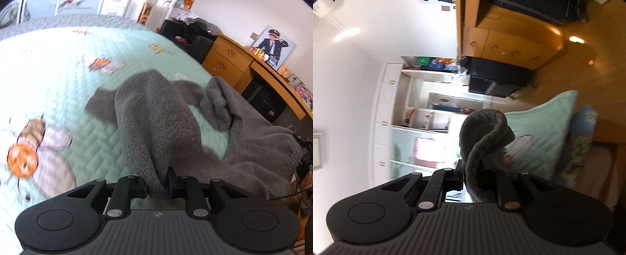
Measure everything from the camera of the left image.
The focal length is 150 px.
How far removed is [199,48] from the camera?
1.123 meters

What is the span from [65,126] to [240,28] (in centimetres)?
200.2

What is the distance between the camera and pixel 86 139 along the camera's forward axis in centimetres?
21.8

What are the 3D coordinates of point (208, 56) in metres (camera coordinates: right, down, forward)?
(0.466, -0.746, 1.164)

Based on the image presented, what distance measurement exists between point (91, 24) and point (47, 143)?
0.917m

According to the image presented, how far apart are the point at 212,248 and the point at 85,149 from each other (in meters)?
0.214

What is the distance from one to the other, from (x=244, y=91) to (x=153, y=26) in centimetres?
220.7

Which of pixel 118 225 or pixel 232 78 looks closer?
pixel 118 225

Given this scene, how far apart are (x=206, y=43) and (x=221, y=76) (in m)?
0.346

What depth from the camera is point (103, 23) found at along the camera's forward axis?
2.489 feet

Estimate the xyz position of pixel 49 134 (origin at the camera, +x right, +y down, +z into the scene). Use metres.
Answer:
(-0.180, -0.003, 0.194)

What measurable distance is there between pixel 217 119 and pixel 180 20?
1.834m

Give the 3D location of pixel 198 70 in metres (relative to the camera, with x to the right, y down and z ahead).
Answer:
(0.176, -0.288, 0.582)

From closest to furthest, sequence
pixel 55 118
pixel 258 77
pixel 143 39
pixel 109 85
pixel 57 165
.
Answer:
pixel 57 165
pixel 55 118
pixel 109 85
pixel 143 39
pixel 258 77

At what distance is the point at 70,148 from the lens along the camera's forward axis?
19.7 centimetres

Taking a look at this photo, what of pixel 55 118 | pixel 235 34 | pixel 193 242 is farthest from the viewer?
pixel 235 34

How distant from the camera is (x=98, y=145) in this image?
0.723ft

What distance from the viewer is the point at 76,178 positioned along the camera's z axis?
0.176 meters

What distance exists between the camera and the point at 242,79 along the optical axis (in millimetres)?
990

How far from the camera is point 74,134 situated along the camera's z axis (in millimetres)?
214

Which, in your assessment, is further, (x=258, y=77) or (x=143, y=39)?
(x=258, y=77)

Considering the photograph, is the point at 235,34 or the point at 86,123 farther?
the point at 235,34

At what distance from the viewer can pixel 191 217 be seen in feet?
0.191
